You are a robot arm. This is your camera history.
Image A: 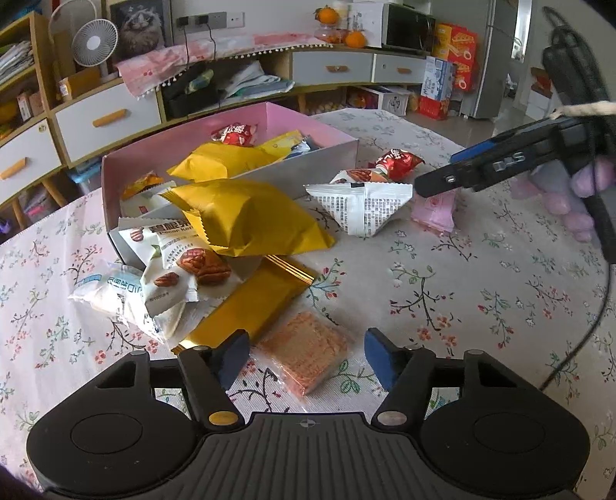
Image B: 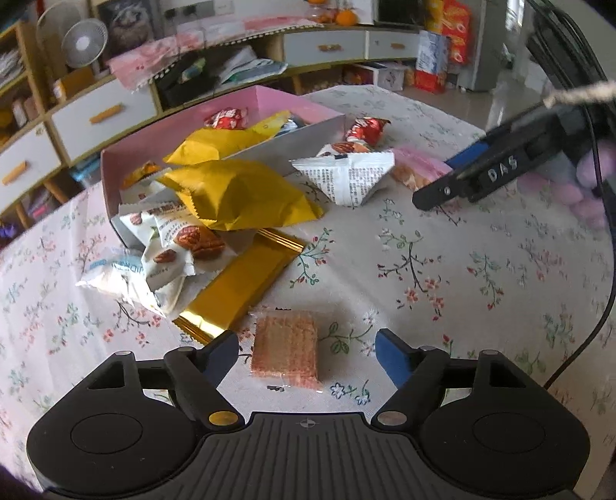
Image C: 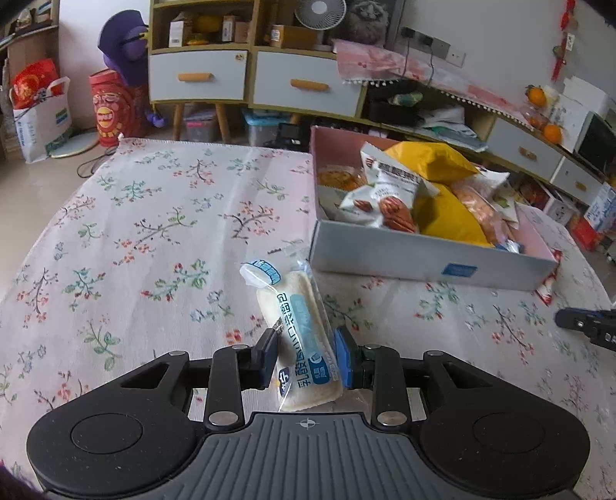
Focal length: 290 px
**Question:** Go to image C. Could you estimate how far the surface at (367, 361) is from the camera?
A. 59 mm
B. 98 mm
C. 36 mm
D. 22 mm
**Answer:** B

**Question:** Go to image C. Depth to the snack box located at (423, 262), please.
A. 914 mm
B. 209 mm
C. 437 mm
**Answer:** B

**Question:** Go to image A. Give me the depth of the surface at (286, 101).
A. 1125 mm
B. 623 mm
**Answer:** A

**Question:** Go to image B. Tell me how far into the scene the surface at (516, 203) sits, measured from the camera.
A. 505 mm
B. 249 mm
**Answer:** B

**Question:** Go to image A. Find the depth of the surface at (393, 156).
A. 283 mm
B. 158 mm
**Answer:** A

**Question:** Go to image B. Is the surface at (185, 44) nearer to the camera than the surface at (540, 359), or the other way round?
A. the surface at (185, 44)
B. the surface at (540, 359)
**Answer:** B

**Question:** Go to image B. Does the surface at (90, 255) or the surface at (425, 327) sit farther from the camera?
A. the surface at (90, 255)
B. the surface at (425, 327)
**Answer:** A

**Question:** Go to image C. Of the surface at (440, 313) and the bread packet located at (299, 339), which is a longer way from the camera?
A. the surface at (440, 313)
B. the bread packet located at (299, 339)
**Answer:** A

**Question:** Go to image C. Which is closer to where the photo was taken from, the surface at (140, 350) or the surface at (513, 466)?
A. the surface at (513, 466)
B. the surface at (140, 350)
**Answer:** A

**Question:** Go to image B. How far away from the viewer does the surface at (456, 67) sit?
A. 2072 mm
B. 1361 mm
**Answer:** B

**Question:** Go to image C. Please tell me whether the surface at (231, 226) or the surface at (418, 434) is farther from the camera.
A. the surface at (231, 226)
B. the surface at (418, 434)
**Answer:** A

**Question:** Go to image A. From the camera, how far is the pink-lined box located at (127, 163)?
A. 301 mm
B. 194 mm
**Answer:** A

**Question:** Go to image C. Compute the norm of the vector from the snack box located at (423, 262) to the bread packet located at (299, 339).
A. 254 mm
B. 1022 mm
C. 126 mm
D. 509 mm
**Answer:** C

